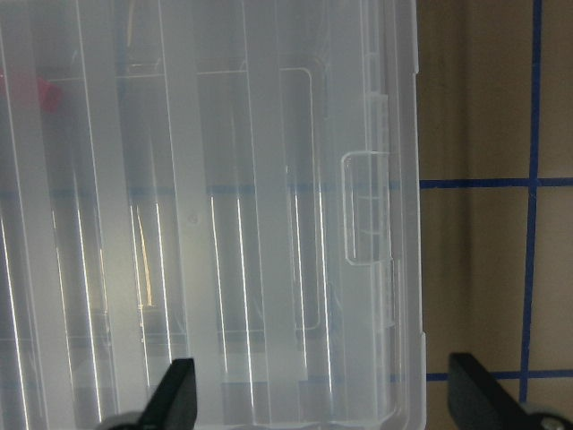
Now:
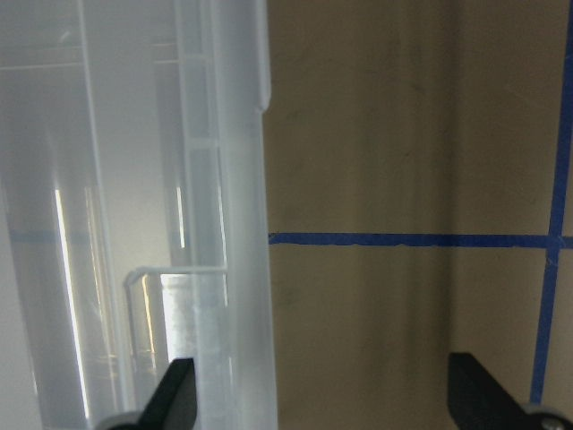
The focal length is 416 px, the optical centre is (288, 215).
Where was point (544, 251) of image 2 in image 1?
[527, 188]
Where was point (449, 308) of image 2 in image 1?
[468, 230]
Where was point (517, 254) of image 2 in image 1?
[510, 191]
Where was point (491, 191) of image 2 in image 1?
[491, 150]
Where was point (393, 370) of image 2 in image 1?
[432, 276]
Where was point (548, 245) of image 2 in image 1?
[529, 184]
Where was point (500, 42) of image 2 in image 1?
[492, 56]
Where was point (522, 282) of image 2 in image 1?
[514, 210]
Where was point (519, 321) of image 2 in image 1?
[514, 236]
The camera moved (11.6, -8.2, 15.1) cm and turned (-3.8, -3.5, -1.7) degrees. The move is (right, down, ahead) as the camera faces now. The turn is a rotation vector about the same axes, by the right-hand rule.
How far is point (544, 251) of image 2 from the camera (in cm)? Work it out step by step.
Match in image 1: (527, 188)
Lens distortion: small
With the camera's turn undone = (527, 188) rotated by (3.8, 3.5, 1.7) degrees = (565, 166)
Disparity in y = 166 - 251 = -85 px
Pixels from centre = 166 - 215 = -49 px
Depth = (focal length * move down - pixels from centre * move ahead) / disparity = (416 * (-8.2) - (-49) * 15.1) / (-85) = (-3411.2 - (-739.9)) / (-85) = -2671.3 / (-85) = 31.4 cm
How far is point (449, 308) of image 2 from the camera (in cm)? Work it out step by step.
Match in image 1: (468, 230)
Lens distortion: small
With the camera's turn undone = (468, 230) rotated by (3.8, 3.5, 1.7) degrees = (499, 208)
Disparity in y = 208 - 308 = -100 px
Pixels from centre = 208 - 215 = -7 px
Depth = (focal length * move down - pixels from centre * move ahead) / disparity = (416 * (-8.2) - (-7) * 15.1) / (-100) = (-3411.2 - (-105.7)) / (-100) = -3305.5 / (-100) = 33.1 cm
